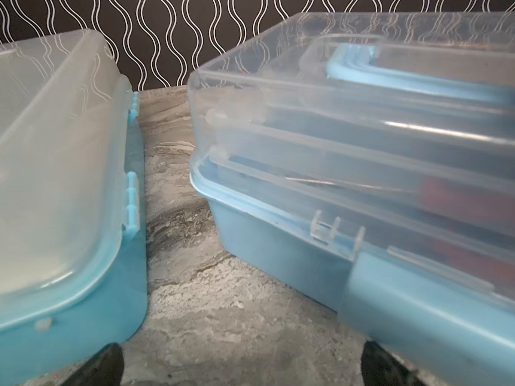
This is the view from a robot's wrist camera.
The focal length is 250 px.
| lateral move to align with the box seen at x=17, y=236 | 8.5 cm left. |
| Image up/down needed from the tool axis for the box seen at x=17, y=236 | Up. |
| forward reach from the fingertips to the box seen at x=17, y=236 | 1.5 cm. |
